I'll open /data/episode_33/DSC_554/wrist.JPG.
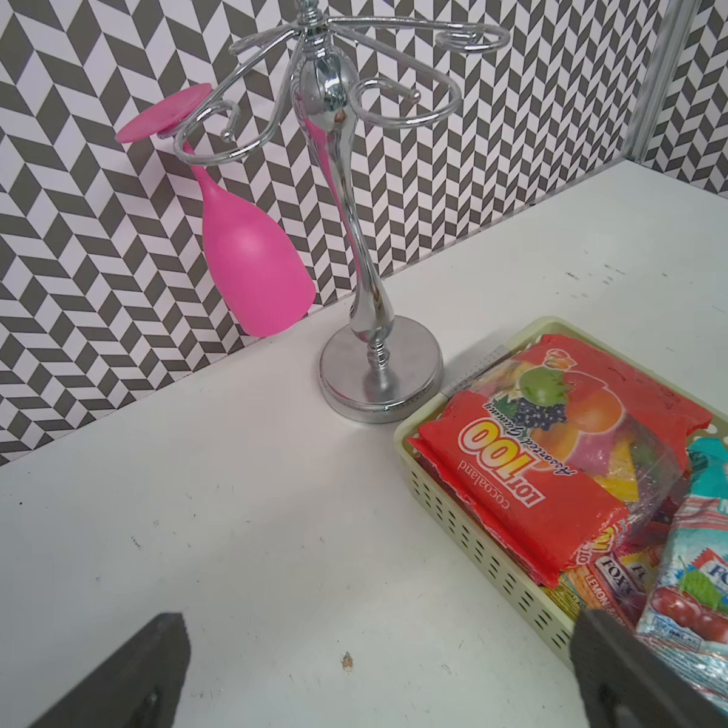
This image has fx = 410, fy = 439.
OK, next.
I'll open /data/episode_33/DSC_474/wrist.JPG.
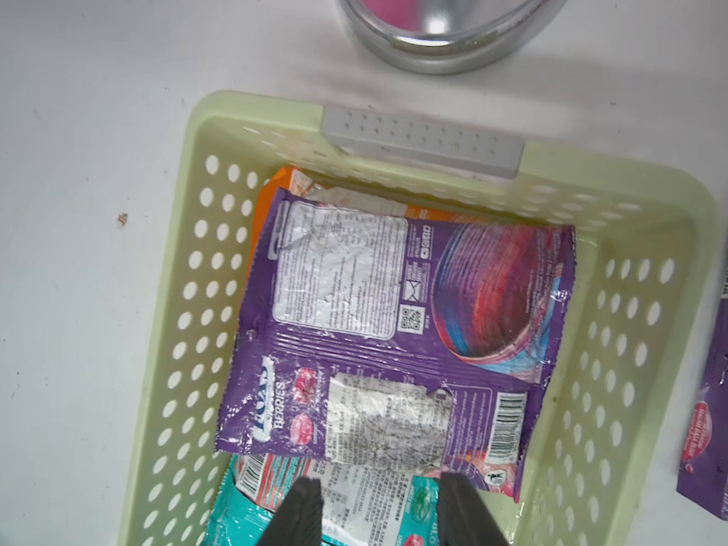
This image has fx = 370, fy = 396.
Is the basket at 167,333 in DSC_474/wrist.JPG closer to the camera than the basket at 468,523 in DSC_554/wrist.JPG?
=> Yes
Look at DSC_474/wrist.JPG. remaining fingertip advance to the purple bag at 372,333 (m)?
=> 0.097 metres
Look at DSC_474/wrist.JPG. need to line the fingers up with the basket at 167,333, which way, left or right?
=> Left
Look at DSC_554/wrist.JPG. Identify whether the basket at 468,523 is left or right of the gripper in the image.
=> Right
